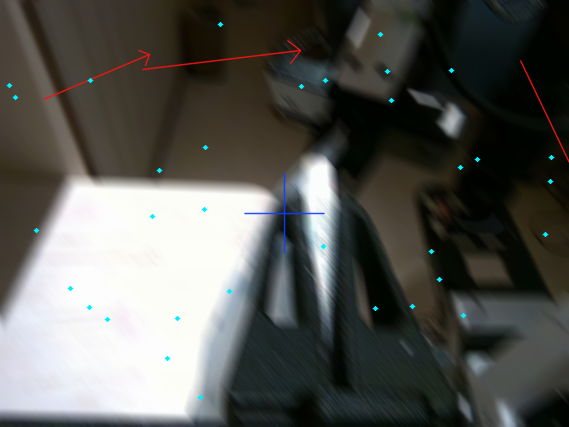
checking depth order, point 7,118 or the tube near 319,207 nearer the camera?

The tube near 319,207.

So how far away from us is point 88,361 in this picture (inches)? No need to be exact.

10 inches.

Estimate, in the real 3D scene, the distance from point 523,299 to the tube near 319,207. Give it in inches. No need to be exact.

21 inches.

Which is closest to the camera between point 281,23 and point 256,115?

Point 256,115.

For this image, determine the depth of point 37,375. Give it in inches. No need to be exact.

10 inches.

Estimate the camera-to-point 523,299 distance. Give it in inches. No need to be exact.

21 inches.

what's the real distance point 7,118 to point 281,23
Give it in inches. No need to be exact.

93 inches.

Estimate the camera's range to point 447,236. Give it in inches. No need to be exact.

24 inches.

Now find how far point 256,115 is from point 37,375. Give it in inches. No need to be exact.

63 inches.

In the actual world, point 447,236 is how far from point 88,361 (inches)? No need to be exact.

21 inches.

